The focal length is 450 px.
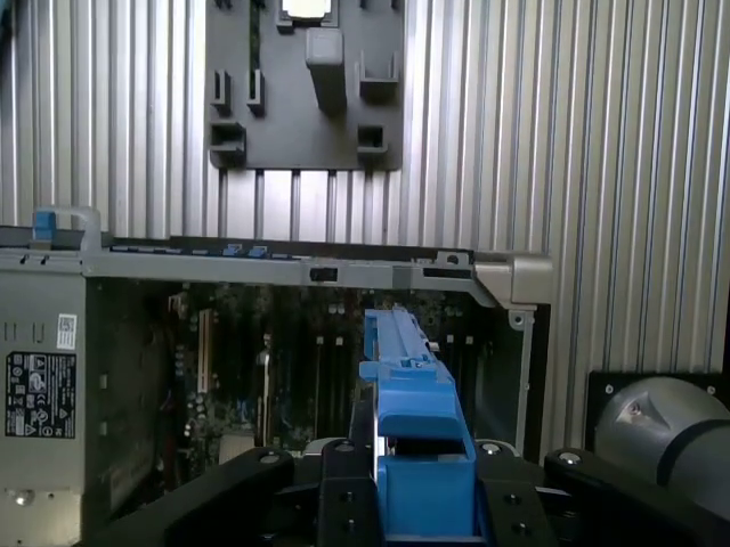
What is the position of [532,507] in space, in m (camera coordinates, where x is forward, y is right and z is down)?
(0.089, 0.033, 0.045)

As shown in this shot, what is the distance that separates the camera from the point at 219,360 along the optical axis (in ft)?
1.57

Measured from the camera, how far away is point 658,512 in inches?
3.56

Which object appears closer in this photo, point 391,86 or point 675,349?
point 391,86

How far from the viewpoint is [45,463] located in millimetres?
331

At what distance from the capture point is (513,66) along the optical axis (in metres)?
0.50

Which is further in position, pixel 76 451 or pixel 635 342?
pixel 635 342

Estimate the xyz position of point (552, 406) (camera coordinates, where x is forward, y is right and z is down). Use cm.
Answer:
(52.0, 21.8, 14.6)

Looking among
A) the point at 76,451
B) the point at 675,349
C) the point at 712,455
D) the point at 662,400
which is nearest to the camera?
the point at 76,451

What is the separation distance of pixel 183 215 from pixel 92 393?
211 millimetres

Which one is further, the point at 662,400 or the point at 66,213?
the point at 662,400

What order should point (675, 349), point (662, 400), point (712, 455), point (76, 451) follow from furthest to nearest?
point (675, 349)
point (662, 400)
point (712, 455)
point (76, 451)

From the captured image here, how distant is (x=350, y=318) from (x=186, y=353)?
177 millimetres

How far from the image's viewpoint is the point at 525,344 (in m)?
0.34

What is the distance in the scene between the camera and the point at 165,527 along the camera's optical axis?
3.22 inches

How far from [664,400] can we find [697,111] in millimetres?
325

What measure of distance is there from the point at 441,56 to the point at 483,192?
15.7cm

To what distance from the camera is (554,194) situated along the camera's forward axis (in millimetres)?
502

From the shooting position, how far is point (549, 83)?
50.0 cm

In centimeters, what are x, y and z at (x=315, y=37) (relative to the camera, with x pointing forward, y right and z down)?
(34.1, -3.7, -18.5)

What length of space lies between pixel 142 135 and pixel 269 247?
0.18 meters

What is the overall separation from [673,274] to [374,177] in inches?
14.06

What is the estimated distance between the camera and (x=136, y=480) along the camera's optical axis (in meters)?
0.43
